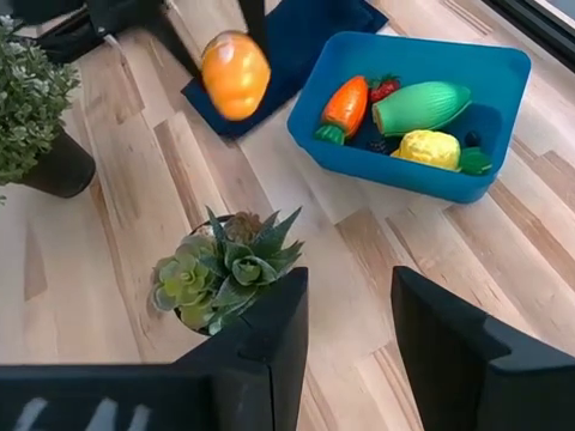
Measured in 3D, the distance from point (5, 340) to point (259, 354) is 51.0 centimetres.
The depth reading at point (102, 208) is 48.4 centimetres.
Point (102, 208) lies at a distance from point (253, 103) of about 29.7 centimetres.
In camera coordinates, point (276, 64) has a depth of 47.2 centimetres.
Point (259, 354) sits 6.1 centimetres from the camera.
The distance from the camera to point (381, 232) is 35.6 centimetres.
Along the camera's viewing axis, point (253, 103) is 27.3 centimetres out.
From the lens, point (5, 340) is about 45.2 centimetres away.
